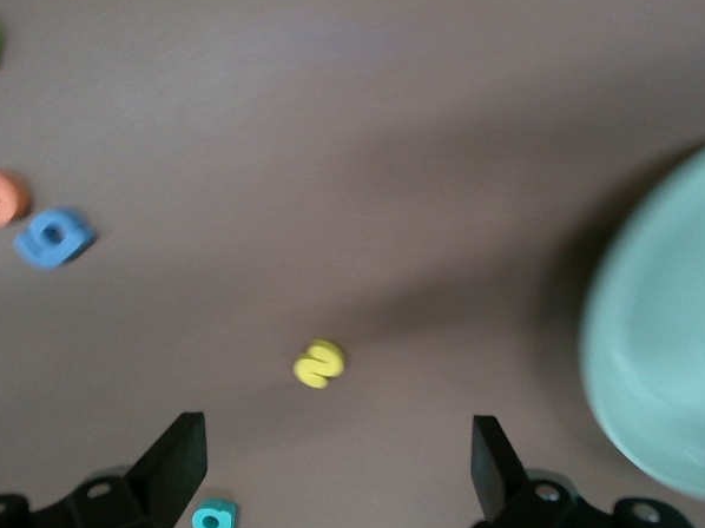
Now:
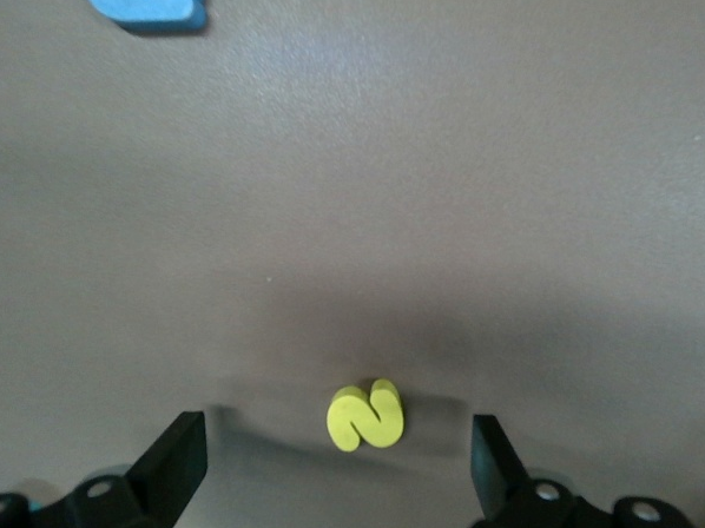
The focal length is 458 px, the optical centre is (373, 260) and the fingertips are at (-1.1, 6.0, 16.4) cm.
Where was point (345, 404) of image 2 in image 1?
[303, 364]
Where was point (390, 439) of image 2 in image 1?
[339, 368]
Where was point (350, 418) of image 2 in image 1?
[310, 370]
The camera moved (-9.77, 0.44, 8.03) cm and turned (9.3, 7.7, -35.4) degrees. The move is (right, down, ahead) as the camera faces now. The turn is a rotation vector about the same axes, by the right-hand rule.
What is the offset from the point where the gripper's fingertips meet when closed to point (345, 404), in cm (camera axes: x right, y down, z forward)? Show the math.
Match in image 1: (303, 364)
Lens distortion: small
Without the rotation = (303, 364) rotated by (-9.3, -7.7, 35.4) degrees = (162, 361)
Shift in x = 162 - 345 = -183 px
Pixels from centre = 162 - 373 = -211 px
Depth = (focal length × move right - pixels from centre × move ahead) / shift = (458 × (-9.77) - (-211) × 8.03) / (-183) = (-4474.66 - (-1694.33)) / (-183) = -2780.33 / (-183) = 15.2 cm
Right of the camera = (x - centre x) × depth / focal length = (345 - 373) × 15.2 / 458 = -0.9 cm
Down from the camera = (y - centre y) × depth / focal length = (404 - 260) × 15.2 / 458 = 4.8 cm
From the fingertips = (right, down, depth) - fingertips = (-0.9, 4.8, 15.2) - (-1.1, 6.0, 16.4) = (0.2, -1.2, -1.2) cm
If I closed now, would that point be between the fingertips? maybe
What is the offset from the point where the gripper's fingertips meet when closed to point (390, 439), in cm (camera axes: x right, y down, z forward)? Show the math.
Match in image 1: (339, 368)
Lens distortion: small
Without the rotation = (339, 368) rotated by (-9.3, -7.7, 35.4) degrees = (192, 387)
Shift in x = 192 - 390 = -198 px
Pixels from centre = 192 - 373 = -181 px
Depth = (focal length × move right - pixels from centre × move ahead) / shift = (458 × (-9.77) - (-181) × 8.03) / (-198) = (-4474.66 - (-1453.43)) / (-198) = -3021.23 / (-198) = 15.3 cm
Right of the camera = (x - centre x) × depth / focal length = (390 - 373) × 15.3 / 458 = 0.6 cm
Down from the camera = (y - centre y) × depth / focal length = (439 - 260) × 15.3 / 458 = 6.0 cm
From the fingertips = (right, down, depth) - fingertips = (0.6, 6.0, 15.3) - (-1.1, 6.0, 16.4) = (1.7, 0.0, -1.1) cm
If I closed now, would that point be between the fingertips? yes
